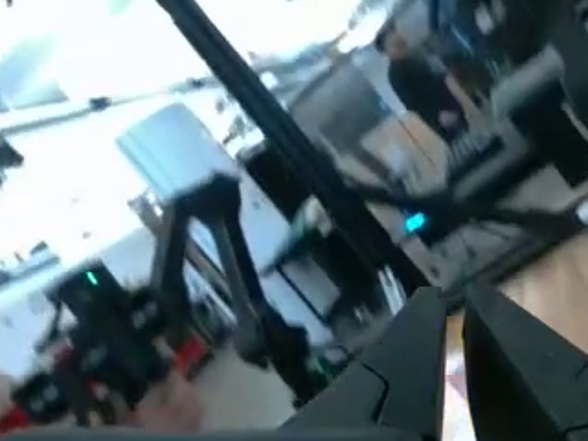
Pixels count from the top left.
(1) Of pixel [530, 359] and pixel [85, 19], which one is farther from the camera?
Solution: pixel [85, 19]
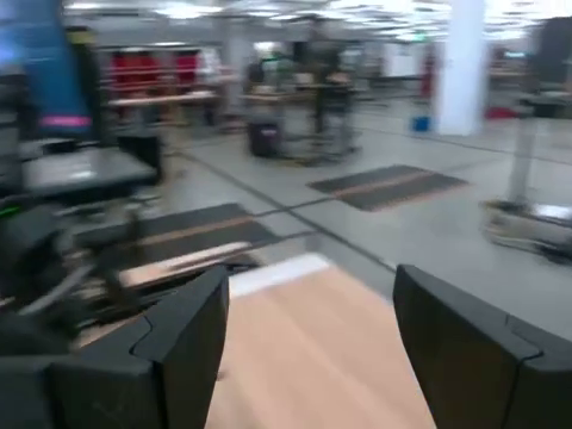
(2) Of pixel [300, 175] and pixel [384, 149], which one is farther from the camera?
Solution: pixel [384, 149]
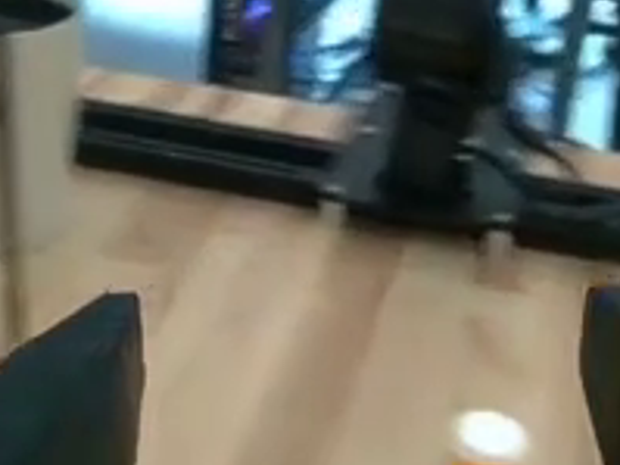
(3) Of pixel [291, 129] and pixel [316, 188], which one is farther from the camera?
Solution: pixel [291, 129]
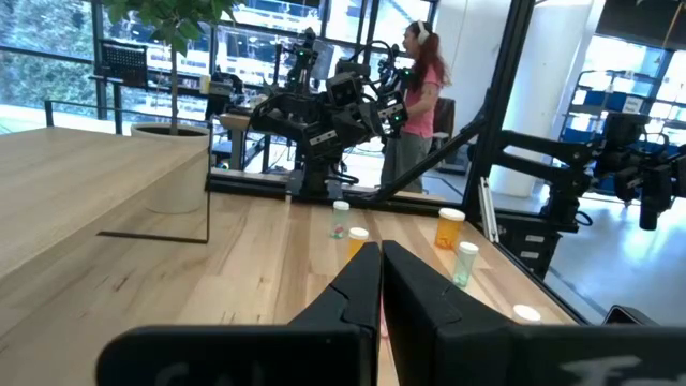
(4) Of pixel [254, 229] and pixel [29, 118], which one is farther from the camera?
Solution: pixel [29, 118]
